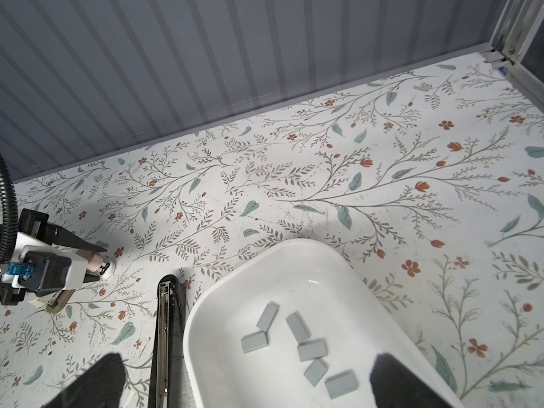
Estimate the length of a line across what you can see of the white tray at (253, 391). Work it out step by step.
Physical size ≈ 16.4 cm
Edge pixels: (195, 402), (396, 324)
Apparent size = √((396 - 195)² + (402 - 324)²) = 216 px
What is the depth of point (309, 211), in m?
0.342
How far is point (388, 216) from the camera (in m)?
0.307
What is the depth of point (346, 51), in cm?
44.6
